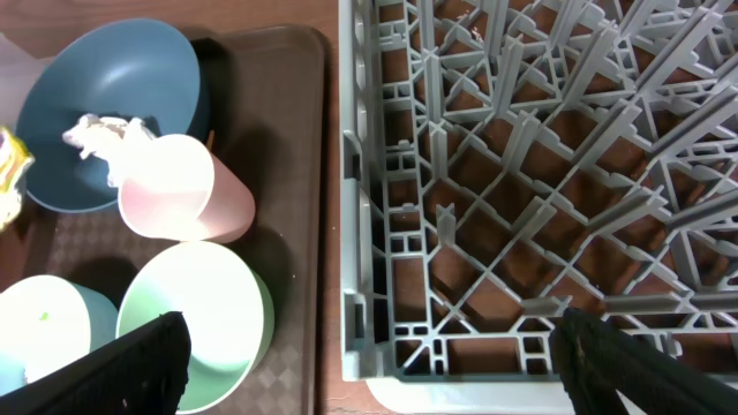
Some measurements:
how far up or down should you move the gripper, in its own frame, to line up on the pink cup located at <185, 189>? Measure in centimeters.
down 4.1
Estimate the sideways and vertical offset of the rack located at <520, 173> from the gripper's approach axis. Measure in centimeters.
right 11.6; down 2.4
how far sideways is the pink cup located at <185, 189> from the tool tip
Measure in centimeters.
left 14.5
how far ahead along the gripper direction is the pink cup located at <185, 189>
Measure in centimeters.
20.3
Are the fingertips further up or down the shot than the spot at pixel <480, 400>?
up
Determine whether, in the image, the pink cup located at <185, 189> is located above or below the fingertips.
above
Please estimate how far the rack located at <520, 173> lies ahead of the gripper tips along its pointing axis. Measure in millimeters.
197
